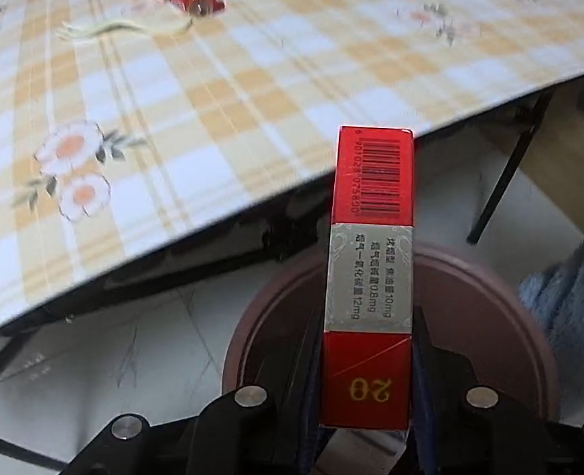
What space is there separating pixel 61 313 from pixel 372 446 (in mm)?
329

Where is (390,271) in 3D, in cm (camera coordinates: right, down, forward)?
(2.6, 0.9, 10.8)

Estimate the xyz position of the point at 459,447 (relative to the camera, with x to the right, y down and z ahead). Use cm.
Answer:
(2.9, 4.0, 6.5)

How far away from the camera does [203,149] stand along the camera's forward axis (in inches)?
7.44

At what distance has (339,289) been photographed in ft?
0.356

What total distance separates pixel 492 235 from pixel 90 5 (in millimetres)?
778

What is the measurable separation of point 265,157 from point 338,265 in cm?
9.1

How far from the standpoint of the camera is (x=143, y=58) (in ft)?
0.773

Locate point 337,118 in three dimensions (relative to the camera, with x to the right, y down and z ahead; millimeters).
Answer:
(22, -61, 204)

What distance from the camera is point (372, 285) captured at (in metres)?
0.108

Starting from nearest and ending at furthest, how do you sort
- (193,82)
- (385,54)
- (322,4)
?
(193,82) < (385,54) < (322,4)

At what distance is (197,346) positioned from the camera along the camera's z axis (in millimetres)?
638

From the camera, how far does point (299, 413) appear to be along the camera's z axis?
0.079 metres

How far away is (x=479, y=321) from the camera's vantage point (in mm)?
350

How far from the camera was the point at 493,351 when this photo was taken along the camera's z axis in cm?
34.3

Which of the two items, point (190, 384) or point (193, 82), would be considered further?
point (190, 384)

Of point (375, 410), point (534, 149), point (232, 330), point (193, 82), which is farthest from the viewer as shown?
point (534, 149)

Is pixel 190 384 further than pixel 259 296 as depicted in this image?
Yes

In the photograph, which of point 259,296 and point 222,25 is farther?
point 259,296

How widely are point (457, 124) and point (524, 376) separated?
22.9 cm

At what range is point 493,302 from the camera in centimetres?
32.4

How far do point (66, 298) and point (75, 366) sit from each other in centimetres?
57.3

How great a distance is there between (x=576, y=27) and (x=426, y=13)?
0.200 m
